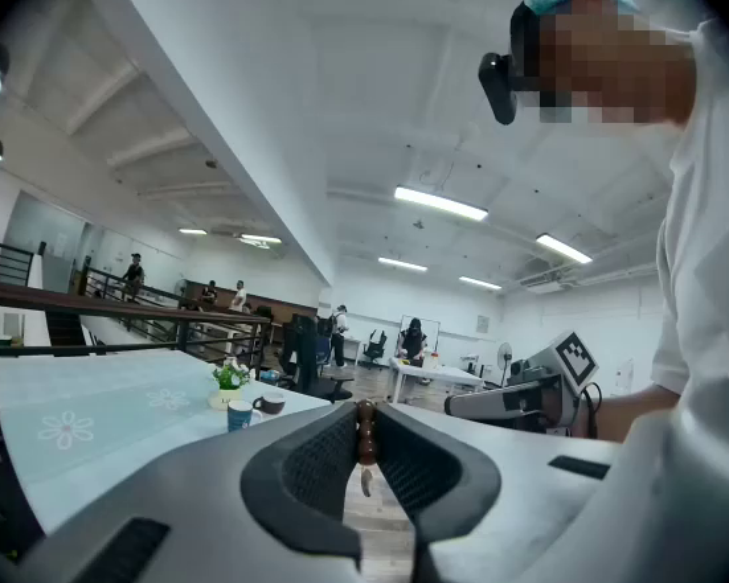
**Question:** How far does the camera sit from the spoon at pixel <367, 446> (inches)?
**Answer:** 3.5 in

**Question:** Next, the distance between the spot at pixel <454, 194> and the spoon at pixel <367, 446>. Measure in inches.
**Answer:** 153.6 in

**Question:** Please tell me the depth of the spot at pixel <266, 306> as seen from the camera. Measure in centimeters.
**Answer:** 561.2 cm

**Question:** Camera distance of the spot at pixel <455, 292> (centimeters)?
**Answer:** 602.5 cm

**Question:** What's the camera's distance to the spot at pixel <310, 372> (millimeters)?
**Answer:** 1819 mm

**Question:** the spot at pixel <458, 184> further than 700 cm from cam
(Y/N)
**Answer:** N

